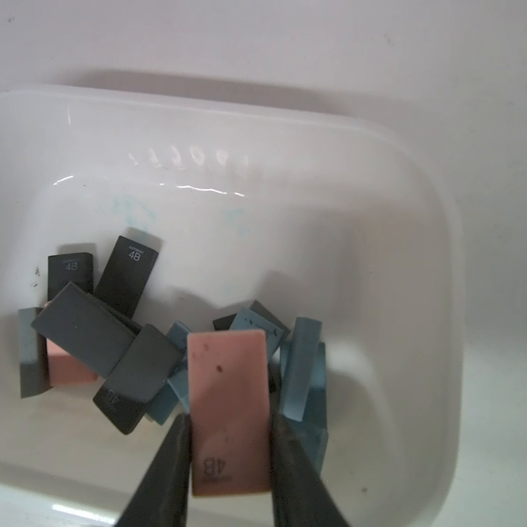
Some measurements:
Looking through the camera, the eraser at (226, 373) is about 9.2 centimetres away.
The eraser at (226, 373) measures 2.4 centimetres across.
